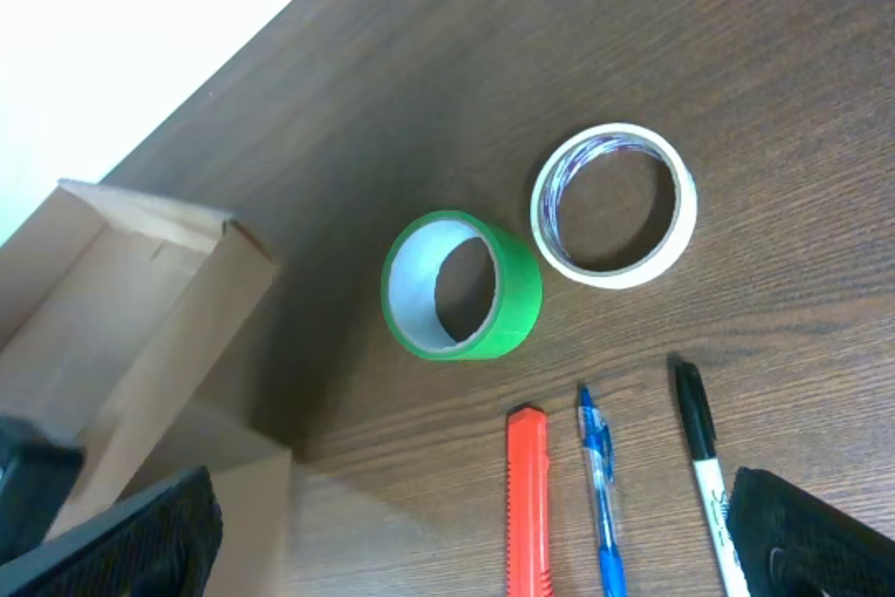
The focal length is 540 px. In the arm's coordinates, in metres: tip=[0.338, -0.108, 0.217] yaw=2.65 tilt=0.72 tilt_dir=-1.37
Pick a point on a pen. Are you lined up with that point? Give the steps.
Pen: at (592, 423)
Going straight down, the gripper lands at: (684, 402)
Gap right in the picture ≈ -0.051 m
Gap up in the picture ≈ -0.015 m
Picture right, in the arm's axes = (cos(yaw), sin(yaw)) = (cos(2.65), sin(2.65)) = (-0.882, 0.472)
Picture up, in the arm's axes = (-sin(yaw), cos(yaw)) = (-0.472, -0.882)
Move = gap right * picture right + gap up * picture up = -0.051 * (-0.882, 0.472) + (-0.015) * (-0.472, -0.882) = (0.052, -0.011) m
New position = tip + move = (0.338, -0.108) + (0.052, -0.011) = (0.390, -0.119) m
Distance to move = sqrt(0.052^2 + (-0.011)^2) = 0.053 m
Lined up (within 0.02 m)? 0.053 >= 0.02, so no
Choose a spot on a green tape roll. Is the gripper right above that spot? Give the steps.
Green tape roll: at (435, 234)
Going straight down, the gripper lands at: (684, 402)
Gap right in the picture ≈ -0.143 m
Gap up in the picture ≈ 0.099 m
Picture right, in the arm's axes = (cos(yaw), sin(yaw)) = (cos(2.65), sin(2.65)) = (-0.882, 0.472)
Picture up, in the arm's axes = (-sin(yaw), cos(yaw)) = (-0.472, -0.882)
Move = gap right * picture right + gap up * picture up = -0.143 * (-0.882, 0.472) + 0.099 * (-0.472, -0.882) = (0.079, -0.155) m
New position = tip + move = (0.338, -0.108) + (0.079, -0.155) = (0.417, -0.263) m
Distance to move = sqrt(0.079^2 + (-0.155)^2) = 0.174 m
Lined up (within 0.02 m)? 0.174 >= 0.02, so no
